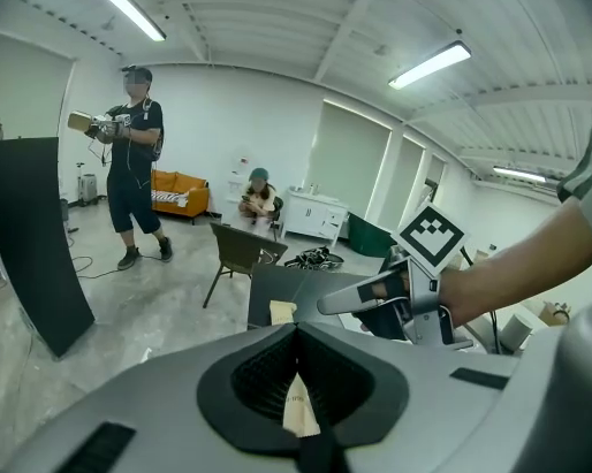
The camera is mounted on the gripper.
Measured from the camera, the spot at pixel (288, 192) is 2.90 metres away.
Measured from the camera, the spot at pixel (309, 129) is 2.78 metres away.
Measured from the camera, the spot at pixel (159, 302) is 1.01 metres away.
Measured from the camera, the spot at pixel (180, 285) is 1.24 metres away.
